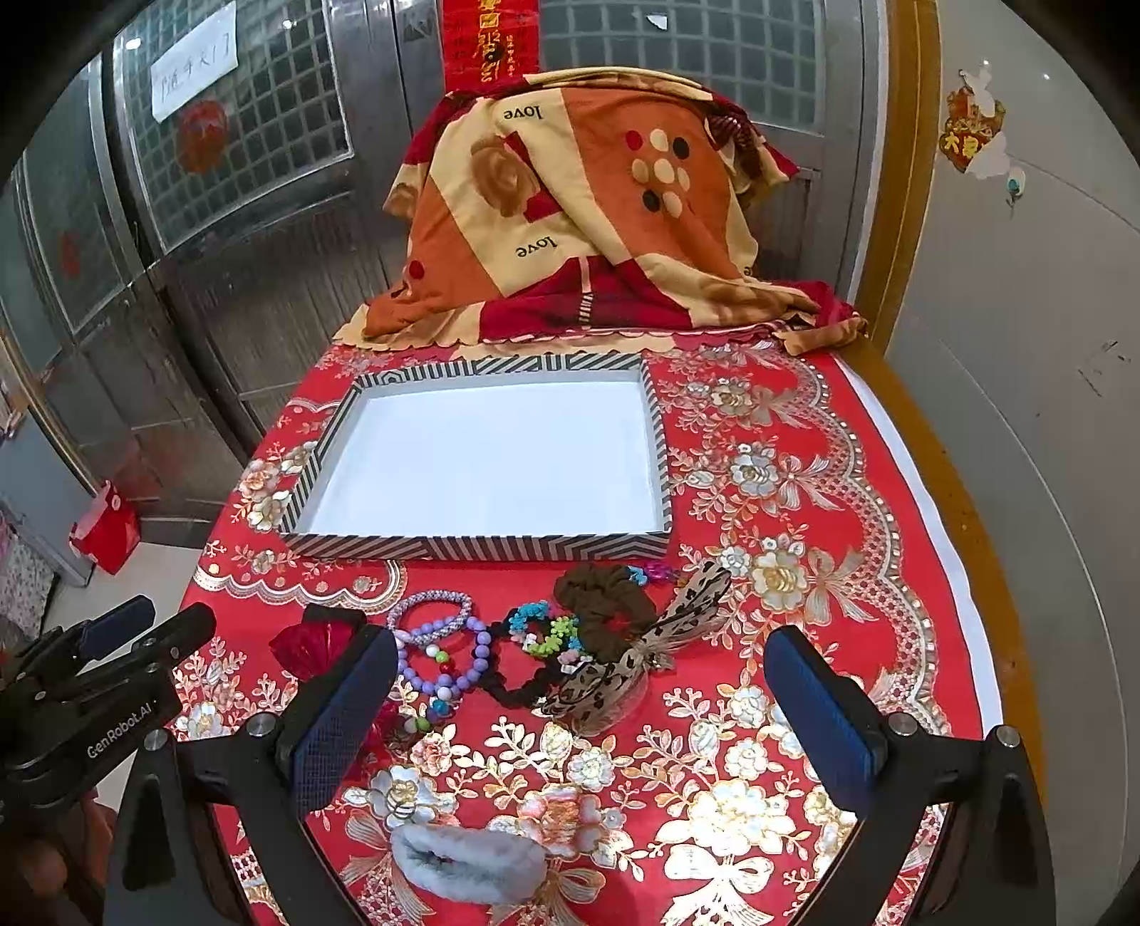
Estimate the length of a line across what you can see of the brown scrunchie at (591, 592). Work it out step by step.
Physical size ≈ 4.7 cm
Edges: (577, 626), (636, 583)
Size in pixels = √((636 - 577)² + (626 - 583)²) = 73 px
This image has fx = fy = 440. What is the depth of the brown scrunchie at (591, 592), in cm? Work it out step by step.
Depth = focal length × physical size / size in pixels = 440 × 4.7 / 73 = 28.3 cm
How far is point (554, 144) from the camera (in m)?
0.476
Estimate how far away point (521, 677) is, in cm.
27.7
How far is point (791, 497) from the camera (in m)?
0.355
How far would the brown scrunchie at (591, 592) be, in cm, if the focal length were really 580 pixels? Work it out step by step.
Depth = focal length × physical size / size in pixels = 580 × 4.7 / 73 = 37.3 cm
